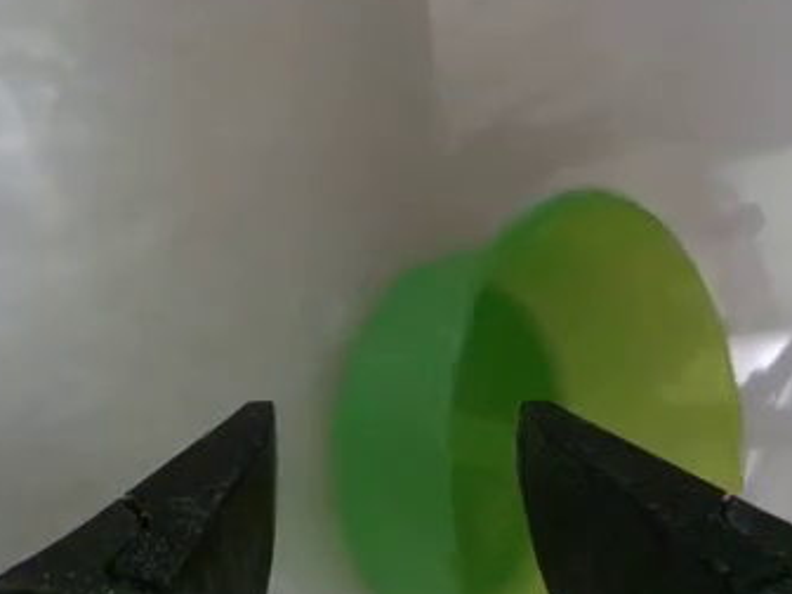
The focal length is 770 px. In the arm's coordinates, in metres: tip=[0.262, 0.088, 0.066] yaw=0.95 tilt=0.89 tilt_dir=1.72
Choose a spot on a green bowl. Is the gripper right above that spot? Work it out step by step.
Green bowl: at (566, 319)
Spot straight below the gripper: (165, 450)
Offset right in the image ~ 0.106 m
Offset up in the image ~ 0.038 m
Image right, in the arm's axes = (cos(yaw), sin(yaw)) = (cos(0.95), sin(0.95)) = (0.582, 0.813)
Image up, in the arm's axes = (-sin(yaw), cos(yaw)) = (-0.813, 0.582)
Move = offset right * image right + offset up * image up = 0.106 * (0.582, 0.813) + 0.038 * (-0.813, 0.582) = (0.031, 0.108) m
New position = tip + move = (0.262, 0.088) + (0.031, 0.108) = (0.293, 0.196) m
Length of the move = sqrt(0.031**2 + 0.108**2) = 0.112 m
Lined up (within 0.02 m)? 0.112 >= 0.02, so no
